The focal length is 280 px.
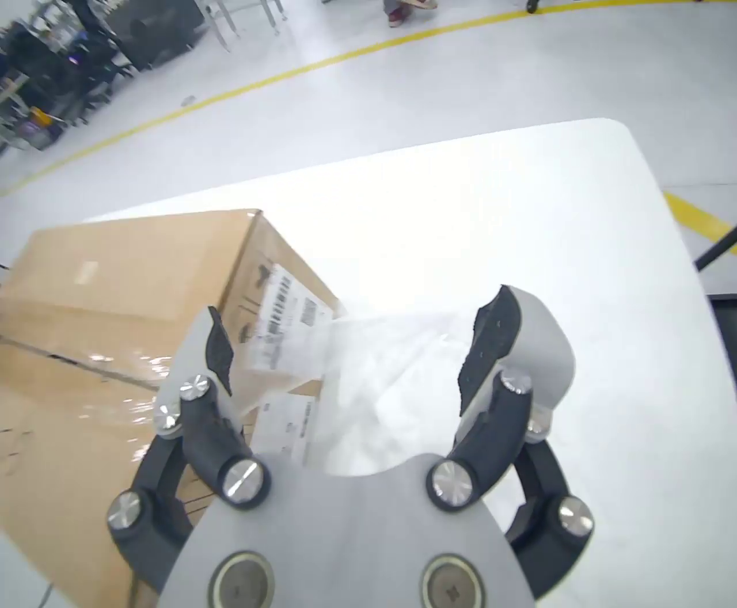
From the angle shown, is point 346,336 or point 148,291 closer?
point 148,291

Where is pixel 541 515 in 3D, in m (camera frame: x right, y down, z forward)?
(0.045, 0.055, 0.063)

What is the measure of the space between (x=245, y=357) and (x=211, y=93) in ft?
9.464

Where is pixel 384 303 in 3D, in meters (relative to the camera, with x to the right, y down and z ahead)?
(0.028, 0.011, 0.308)

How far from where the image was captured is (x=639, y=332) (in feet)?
0.734

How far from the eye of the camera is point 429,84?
1454 millimetres

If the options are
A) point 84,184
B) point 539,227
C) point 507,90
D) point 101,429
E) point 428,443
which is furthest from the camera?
point 84,184

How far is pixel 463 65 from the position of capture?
1.443 m

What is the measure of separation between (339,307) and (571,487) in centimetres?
26.6

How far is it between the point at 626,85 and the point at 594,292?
5.159 ft

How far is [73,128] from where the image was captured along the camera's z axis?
298.9 cm

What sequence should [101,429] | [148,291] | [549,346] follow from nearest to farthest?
[549,346], [101,429], [148,291]

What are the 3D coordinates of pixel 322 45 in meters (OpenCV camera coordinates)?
(-0.281, -1.905, 1.996)

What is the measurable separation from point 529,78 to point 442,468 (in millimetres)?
1819

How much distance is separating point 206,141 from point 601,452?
241.1 centimetres

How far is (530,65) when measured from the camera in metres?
1.289

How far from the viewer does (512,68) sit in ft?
4.335

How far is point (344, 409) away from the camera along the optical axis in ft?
0.914

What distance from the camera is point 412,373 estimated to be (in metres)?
0.272

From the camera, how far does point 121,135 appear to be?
2.400 m

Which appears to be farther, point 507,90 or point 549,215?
point 507,90

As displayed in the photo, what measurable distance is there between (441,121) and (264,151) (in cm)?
102.6

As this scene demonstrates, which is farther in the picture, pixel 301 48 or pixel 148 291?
pixel 301 48
